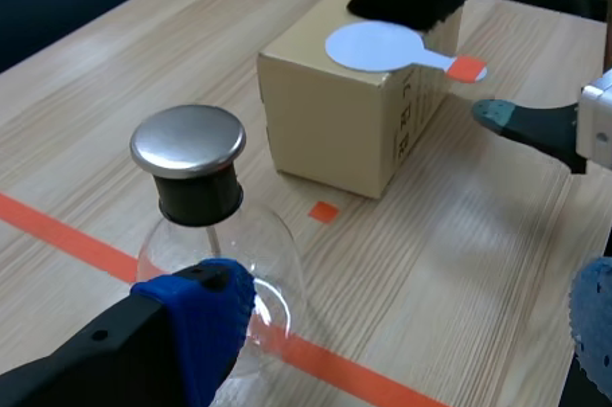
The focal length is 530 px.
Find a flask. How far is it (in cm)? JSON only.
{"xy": [187, 145], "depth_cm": 22.8}
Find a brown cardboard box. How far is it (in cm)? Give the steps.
Pixel: (343, 128)
Opposite edges: (292, 26), (406, 157)
Span in pixels = √((406 − 292)² + (157 − 26)²) = 174 px
Actual span ≈ 13.3 cm
Distance = focal length × actual span / span in pixels = 530 × 13.3 / 174 = 40.5 cm
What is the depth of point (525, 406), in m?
0.32
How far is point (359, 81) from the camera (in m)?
0.35
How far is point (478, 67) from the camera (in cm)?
35.5
